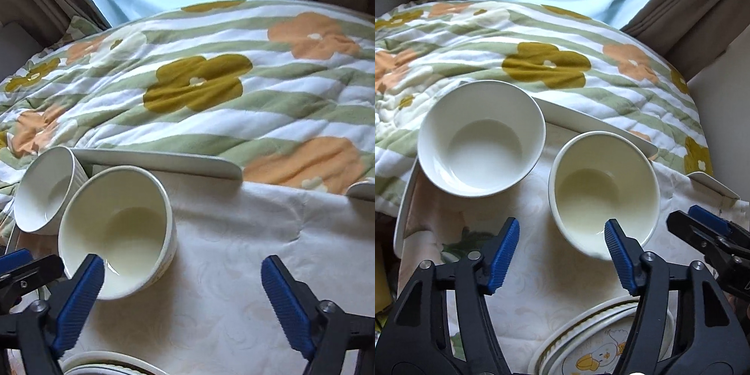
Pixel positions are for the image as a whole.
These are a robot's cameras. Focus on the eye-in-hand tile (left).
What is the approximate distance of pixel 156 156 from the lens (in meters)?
0.225

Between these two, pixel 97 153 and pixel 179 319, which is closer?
pixel 179 319

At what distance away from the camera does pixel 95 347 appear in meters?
0.185

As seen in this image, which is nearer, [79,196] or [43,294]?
[79,196]

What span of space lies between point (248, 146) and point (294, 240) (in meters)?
0.282

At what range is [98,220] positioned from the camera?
0.714 ft

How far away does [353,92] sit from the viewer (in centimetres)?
42.5

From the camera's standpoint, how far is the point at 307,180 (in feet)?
1.241

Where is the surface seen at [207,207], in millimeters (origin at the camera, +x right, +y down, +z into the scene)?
(18, 18, 212)

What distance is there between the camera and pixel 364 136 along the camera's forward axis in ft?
1.241

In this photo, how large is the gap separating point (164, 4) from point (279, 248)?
4.379 ft

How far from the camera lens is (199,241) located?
8.06 inches

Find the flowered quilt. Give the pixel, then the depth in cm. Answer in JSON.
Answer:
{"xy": [218, 91], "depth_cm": 51.5}

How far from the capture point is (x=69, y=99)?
0.719m

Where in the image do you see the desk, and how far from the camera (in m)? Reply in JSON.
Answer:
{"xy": [313, 241], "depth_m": 0.173}

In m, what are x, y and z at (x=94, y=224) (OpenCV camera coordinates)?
(-0.092, 0.037, 0.215)

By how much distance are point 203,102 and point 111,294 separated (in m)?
0.462

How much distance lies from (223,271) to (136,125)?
46.0 centimetres
